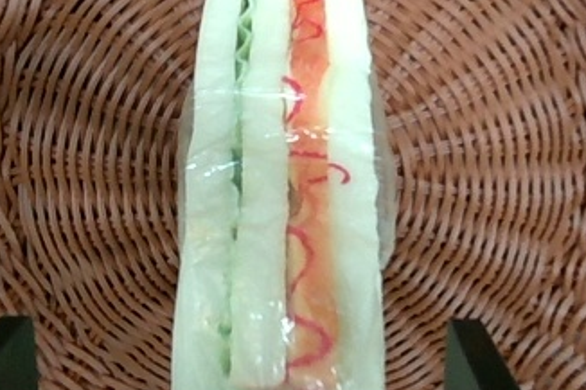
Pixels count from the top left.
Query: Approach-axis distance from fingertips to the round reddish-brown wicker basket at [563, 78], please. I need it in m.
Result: Moving straight along its axis, the tool tip reaches the level of the round reddish-brown wicker basket at [563, 78] after 0.100 m.
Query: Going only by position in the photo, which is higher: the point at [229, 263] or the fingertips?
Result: In the photo, the point at [229, 263] appears higher than the fingertips.
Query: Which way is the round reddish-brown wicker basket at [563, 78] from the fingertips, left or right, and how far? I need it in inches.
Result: Laterally, the round reddish-brown wicker basket at [563, 78] lies away from the gripper tips by 4.3 in right.
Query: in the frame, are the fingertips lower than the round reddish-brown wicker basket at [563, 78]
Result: Yes.
